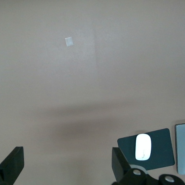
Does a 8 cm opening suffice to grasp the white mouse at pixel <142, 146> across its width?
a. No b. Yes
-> b
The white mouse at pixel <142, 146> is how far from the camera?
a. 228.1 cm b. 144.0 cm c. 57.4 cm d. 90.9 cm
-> c
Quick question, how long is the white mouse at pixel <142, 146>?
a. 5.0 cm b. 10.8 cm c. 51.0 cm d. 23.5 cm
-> b
